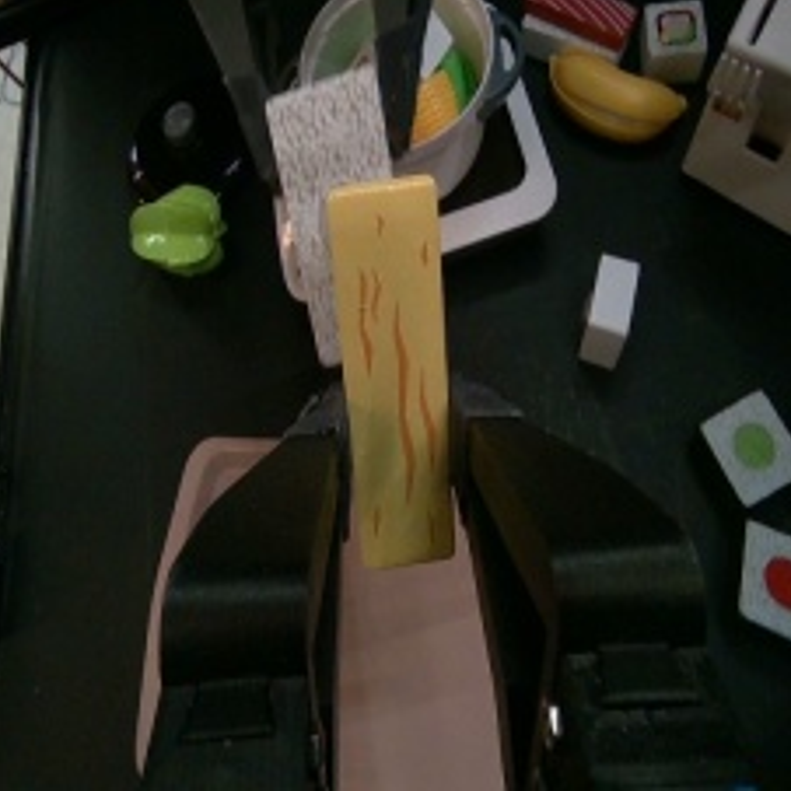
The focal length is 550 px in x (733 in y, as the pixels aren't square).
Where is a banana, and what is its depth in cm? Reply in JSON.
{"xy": [610, 103], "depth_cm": 37.9}
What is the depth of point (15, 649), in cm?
34.5
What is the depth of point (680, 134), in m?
0.39
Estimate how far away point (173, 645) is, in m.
0.07
